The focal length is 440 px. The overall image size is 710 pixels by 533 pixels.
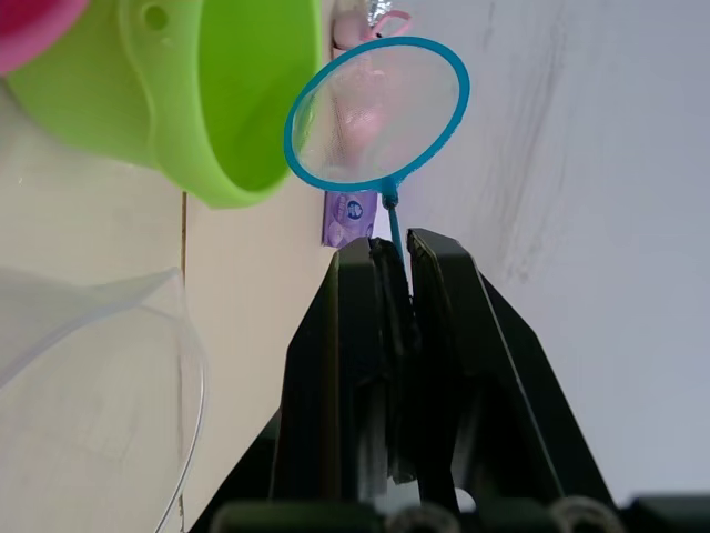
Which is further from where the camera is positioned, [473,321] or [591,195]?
[591,195]

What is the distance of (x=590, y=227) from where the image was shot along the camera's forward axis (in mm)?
641

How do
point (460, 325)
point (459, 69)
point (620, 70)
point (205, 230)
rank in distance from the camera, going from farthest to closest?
point (620, 70) → point (205, 230) → point (459, 69) → point (460, 325)

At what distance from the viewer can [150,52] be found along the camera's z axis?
0.385ft

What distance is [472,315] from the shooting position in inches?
2.51

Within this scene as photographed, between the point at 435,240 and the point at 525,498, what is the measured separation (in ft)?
0.142

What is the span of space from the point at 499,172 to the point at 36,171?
602 millimetres

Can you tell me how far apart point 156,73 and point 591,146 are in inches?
24.92

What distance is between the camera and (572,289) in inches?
26.63

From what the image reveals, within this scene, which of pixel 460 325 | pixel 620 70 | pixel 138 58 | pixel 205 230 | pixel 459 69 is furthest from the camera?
pixel 620 70

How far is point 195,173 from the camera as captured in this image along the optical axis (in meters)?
0.151

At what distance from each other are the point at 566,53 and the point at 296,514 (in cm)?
68.3

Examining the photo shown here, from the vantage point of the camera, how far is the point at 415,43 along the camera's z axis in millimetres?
170

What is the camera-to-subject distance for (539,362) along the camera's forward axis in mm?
62

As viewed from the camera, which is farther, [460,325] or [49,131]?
[49,131]

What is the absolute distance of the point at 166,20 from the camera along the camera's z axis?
114mm

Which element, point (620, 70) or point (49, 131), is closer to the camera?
point (49, 131)

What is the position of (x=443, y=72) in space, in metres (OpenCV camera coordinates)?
(0.034, -0.073, 0.166)

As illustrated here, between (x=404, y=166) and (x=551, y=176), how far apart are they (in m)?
0.553

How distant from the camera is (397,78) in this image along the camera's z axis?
17.1 centimetres

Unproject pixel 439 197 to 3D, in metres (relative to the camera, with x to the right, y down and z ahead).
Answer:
(0.134, -0.104, 0.686)

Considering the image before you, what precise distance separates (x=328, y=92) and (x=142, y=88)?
2.85 inches

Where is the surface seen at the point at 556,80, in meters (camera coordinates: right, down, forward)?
(0.279, -0.253, 0.595)
